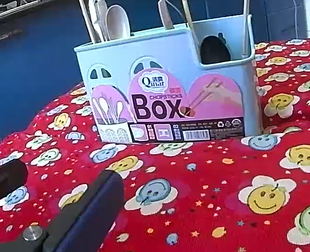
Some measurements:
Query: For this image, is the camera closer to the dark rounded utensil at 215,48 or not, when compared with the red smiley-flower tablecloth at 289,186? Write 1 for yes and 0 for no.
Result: 0
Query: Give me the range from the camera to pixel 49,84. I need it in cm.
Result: about 81.1 centimeters
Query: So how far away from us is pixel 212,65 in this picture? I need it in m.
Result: about 0.248 meters
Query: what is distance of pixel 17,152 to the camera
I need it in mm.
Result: about 376 millimeters
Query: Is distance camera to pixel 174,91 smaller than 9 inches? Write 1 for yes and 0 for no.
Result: 0
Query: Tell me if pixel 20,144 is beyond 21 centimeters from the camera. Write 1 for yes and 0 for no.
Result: 1
